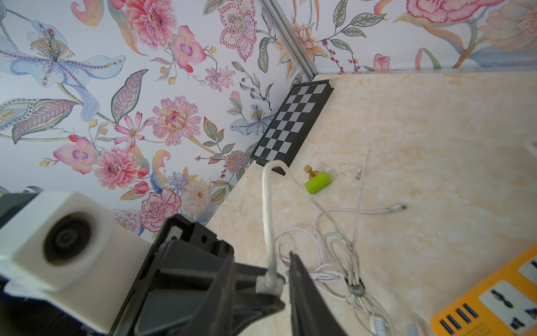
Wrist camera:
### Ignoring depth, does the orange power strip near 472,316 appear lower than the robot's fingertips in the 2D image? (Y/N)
Y

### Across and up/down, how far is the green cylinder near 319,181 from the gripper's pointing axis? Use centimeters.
right 13.2; down 14.9

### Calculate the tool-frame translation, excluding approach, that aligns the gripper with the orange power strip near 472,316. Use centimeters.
right 23.7; down 15.4

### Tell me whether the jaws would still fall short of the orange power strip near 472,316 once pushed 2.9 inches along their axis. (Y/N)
N

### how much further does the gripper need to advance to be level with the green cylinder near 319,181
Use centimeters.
31.5

